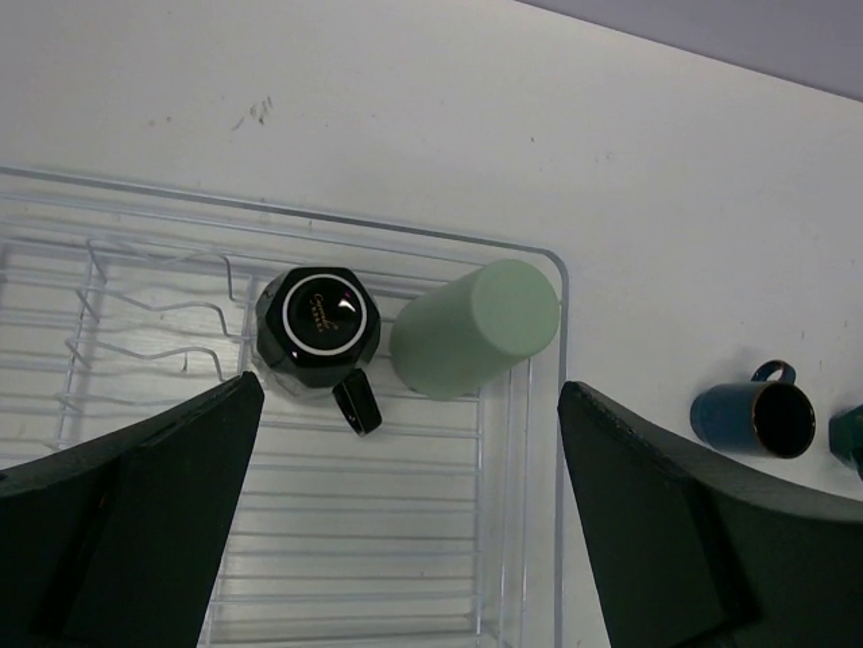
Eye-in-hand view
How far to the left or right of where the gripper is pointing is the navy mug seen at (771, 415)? The off-center distance of the navy mug seen at (771, 415) from the gripper centerline is 0.305 meters to the right.
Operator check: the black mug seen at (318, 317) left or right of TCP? With the gripper as reference, the black mug seen at (318, 317) sits to the left.
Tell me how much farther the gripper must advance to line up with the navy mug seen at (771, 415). Moving straight along its axis, the tool tip reaches the level of the navy mug seen at (771, 415) after 0.156 meters.
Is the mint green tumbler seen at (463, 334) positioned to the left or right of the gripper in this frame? Relative to the gripper, the mint green tumbler seen at (463, 334) is on the right.
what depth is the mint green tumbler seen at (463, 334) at The z-distance from the camera to the mint green tumbler seen at (463, 334) is 0.317 meters.
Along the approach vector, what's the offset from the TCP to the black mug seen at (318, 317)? The black mug seen at (318, 317) lies ahead of the gripper tips, along the gripper axis, by 0.107 meters.
